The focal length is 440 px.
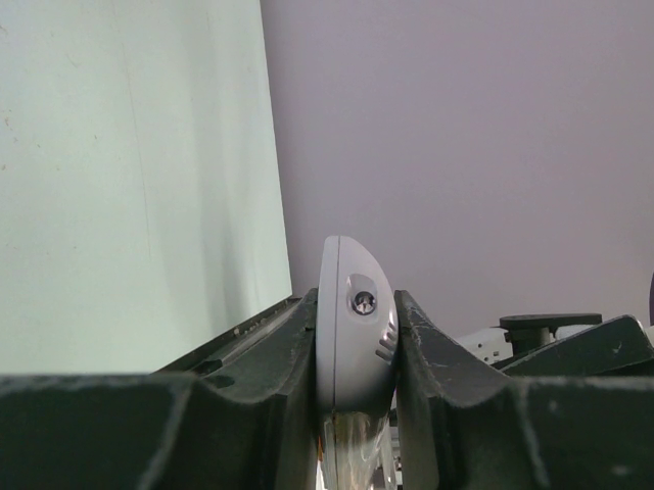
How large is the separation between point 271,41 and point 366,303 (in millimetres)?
867

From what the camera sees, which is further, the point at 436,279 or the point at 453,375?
the point at 436,279

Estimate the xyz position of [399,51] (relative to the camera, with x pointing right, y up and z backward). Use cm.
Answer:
(13.6, 36.4, -81.4)

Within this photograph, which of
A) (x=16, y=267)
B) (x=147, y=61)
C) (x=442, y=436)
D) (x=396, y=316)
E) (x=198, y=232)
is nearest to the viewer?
(x=442, y=436)

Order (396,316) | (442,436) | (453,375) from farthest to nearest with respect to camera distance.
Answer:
(396,316) → (453,375) → (442,436)

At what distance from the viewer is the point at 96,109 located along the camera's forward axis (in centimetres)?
35.3

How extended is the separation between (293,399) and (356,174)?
78.0cm

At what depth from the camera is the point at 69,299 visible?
0.307 metres

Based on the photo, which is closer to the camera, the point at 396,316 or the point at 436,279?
the point at 396,316

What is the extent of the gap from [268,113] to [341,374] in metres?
0.745

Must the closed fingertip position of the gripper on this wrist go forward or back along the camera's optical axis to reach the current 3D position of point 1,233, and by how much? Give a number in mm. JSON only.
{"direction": "forward", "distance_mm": 115}

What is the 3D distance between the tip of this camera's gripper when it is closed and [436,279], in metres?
0.693

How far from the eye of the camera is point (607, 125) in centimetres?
74.3

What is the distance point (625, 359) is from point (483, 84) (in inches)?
28.16

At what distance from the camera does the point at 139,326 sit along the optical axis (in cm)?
37.7

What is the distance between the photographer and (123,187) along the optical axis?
0.374 metres

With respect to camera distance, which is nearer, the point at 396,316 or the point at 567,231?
the point at 396,316

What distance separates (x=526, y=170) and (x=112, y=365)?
2.354 ft

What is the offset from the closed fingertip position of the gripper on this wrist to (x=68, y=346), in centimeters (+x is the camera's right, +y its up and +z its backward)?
(-18.0, -4.7, -15.3)

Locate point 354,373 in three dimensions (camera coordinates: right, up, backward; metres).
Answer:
(0.006, -0.029, -0.099)

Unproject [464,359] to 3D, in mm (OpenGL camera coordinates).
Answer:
(28, -23, -86)

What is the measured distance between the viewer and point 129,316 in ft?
1.196

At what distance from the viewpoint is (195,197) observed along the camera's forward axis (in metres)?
0.496

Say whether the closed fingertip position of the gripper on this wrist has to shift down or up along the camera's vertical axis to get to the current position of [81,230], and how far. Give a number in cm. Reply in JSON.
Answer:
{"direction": "up", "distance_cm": 3.0}

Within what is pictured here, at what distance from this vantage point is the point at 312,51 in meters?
0.846

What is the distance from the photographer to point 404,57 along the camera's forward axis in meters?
0.813

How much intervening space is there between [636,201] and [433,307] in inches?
16.21
